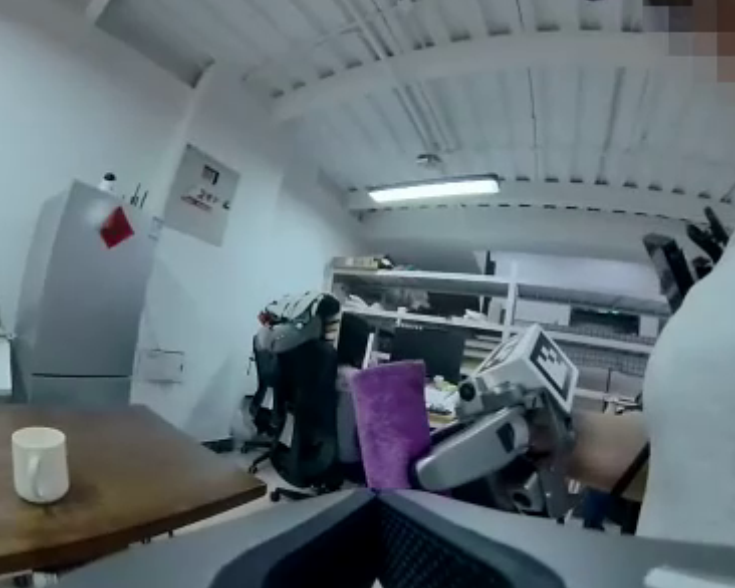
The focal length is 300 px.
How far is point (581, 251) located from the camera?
10.211 ft

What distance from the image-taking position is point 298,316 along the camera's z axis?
1305mm

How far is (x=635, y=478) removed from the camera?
7.77 inches

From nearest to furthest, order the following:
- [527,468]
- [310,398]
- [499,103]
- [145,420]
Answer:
[527,468] → [145,420] → [310,398] → [499,103]

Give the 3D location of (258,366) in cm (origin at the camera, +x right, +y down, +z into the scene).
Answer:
(-88.5, 56.7, 230.4)

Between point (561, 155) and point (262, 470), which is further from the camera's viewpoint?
point (561, 155)

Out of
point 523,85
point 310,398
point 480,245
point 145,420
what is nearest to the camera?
point 145,420

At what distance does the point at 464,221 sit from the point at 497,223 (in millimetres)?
402

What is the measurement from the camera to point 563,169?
2.668 m

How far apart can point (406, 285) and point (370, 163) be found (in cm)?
145.4

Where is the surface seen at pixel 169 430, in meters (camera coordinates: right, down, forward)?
(-0.548, 0.358, 0.689)

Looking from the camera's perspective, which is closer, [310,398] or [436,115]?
[310,398]

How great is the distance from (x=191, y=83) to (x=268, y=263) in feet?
5.541

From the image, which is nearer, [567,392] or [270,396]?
[567,392]

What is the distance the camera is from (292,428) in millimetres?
1376

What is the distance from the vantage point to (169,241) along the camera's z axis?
188.7 cm

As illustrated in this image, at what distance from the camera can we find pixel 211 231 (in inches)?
86.00

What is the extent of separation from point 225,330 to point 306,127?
2099mm

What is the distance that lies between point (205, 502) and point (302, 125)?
125.71 inches

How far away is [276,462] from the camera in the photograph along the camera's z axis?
142.2 cm

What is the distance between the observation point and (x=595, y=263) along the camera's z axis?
3.074 m

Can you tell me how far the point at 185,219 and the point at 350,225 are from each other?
245.5cm

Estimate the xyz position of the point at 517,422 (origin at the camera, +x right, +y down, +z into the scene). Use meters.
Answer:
(0.115, 0.095, 0.202)
